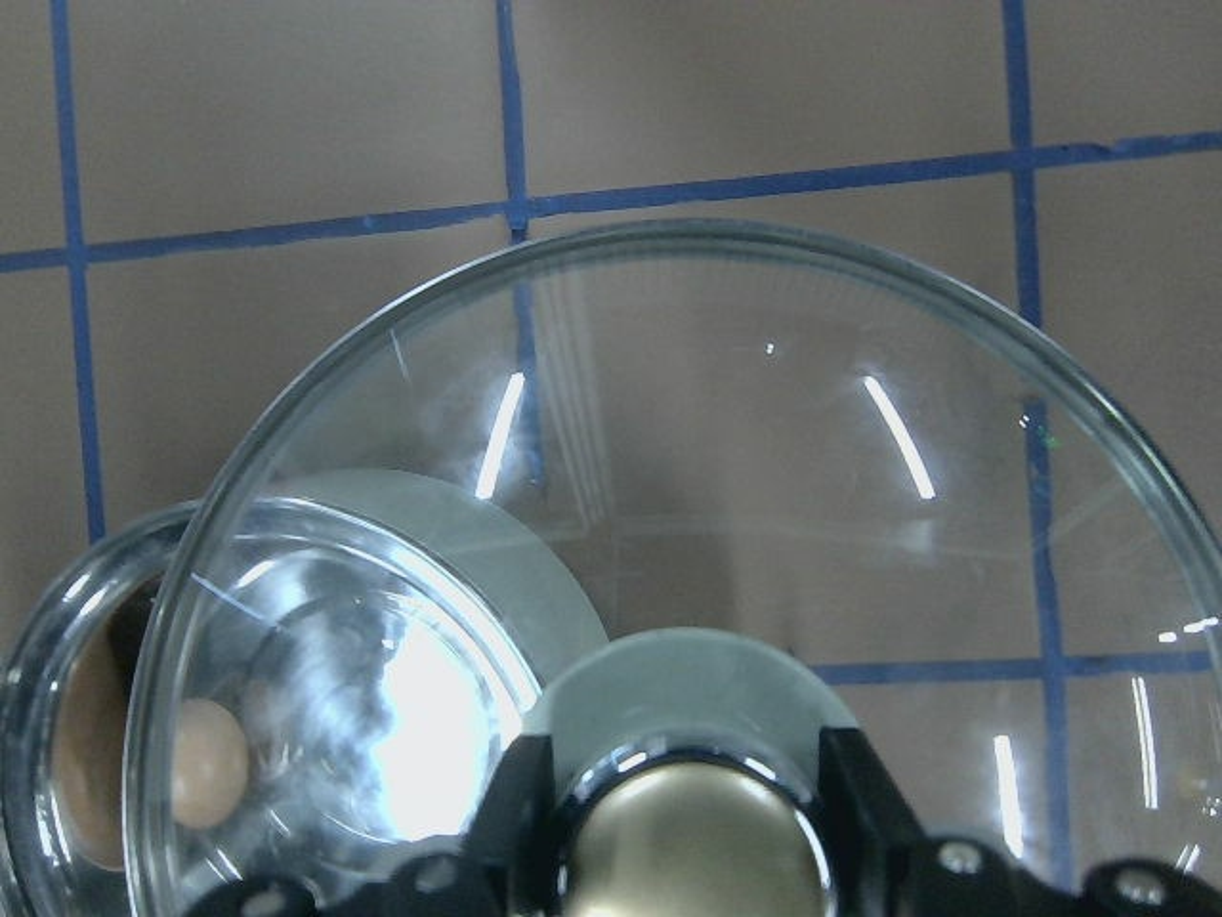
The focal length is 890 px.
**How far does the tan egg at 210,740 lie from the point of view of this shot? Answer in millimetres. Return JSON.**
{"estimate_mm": 221}

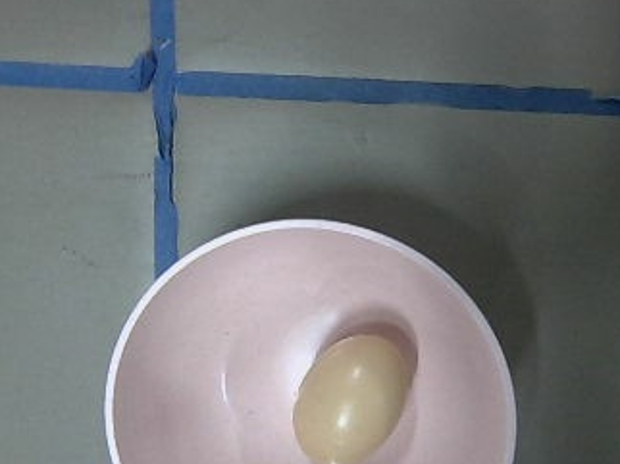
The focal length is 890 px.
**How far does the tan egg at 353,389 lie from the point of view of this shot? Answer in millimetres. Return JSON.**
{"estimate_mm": 358}

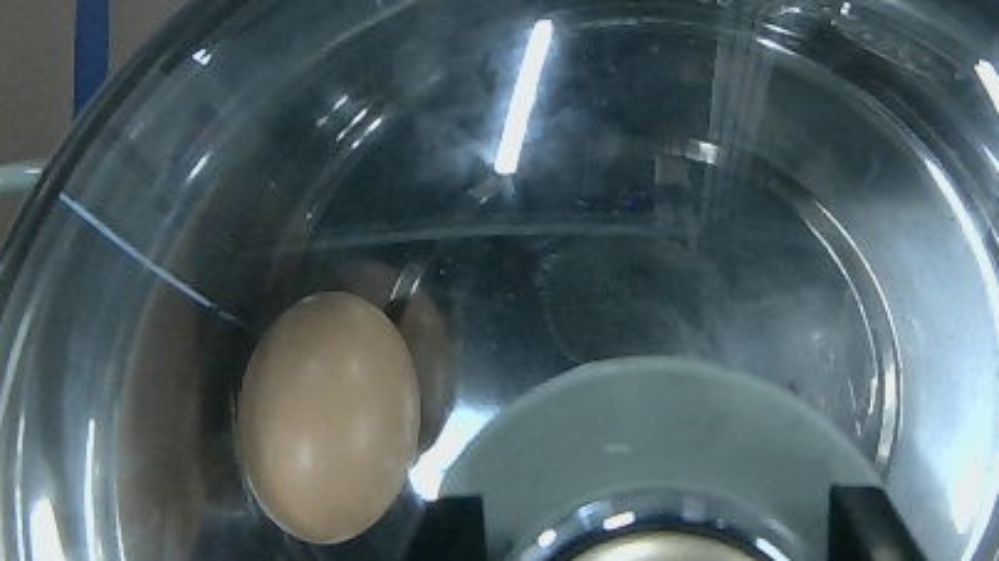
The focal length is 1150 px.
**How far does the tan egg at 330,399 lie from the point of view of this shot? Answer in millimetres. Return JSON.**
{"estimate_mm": 261}

